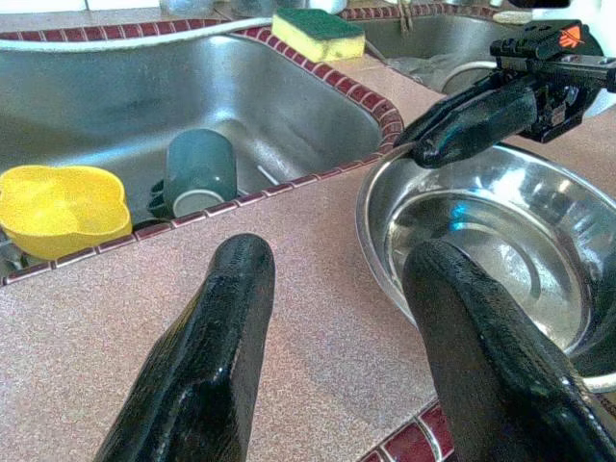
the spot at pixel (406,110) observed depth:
35 centimetres
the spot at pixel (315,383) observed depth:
16 centimetres
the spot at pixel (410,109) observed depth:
36 centimetres
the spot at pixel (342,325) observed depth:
18 centimetres
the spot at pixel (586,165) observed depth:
31 centimetres
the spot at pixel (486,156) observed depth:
24 centimetres
